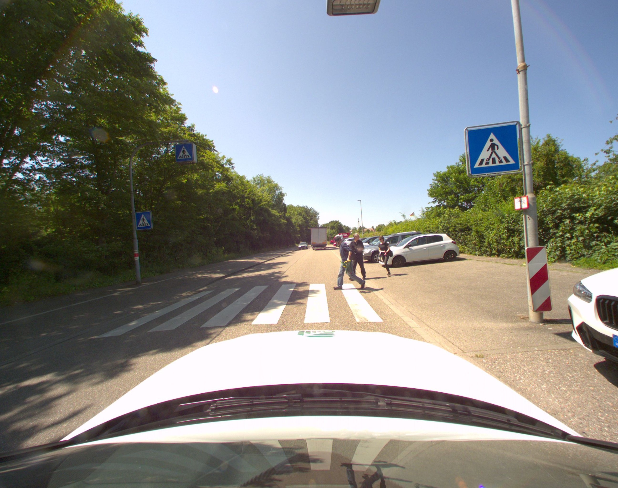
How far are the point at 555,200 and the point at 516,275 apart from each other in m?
3.94

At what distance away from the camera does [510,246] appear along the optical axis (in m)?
9.91

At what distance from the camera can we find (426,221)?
19285 millimetres

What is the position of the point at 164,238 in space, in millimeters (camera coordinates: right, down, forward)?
(-10169, -300, 15803)

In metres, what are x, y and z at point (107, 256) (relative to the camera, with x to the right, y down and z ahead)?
(-10.36, 0.69, 11.65)

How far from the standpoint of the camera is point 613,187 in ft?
21.6

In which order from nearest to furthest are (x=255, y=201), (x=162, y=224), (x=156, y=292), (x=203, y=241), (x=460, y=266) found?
(x=156, y=292), (x=460, y=266), (x=162, y=224), (x=203, y=241), (x=255, y=201)

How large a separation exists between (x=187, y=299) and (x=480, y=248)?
13.6 metres

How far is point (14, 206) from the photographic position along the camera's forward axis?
7.49 meters

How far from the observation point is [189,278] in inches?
454

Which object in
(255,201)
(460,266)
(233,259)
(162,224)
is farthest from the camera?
(255,201)

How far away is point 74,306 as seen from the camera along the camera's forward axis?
22.8 ft

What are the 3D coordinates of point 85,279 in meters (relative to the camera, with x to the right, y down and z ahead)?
(-9.64, 1.54, 9.78)

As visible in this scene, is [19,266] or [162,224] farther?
[162,224]

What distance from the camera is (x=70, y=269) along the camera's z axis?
405 inches

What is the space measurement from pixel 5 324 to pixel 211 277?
6.71 metres

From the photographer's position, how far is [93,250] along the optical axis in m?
9.90

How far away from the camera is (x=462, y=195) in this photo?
21740mm

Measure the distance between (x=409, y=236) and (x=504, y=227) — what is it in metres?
3.92

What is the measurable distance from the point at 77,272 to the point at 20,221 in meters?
3.28

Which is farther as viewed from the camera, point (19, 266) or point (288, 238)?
point (288, 238)

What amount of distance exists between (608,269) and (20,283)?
14592 mm
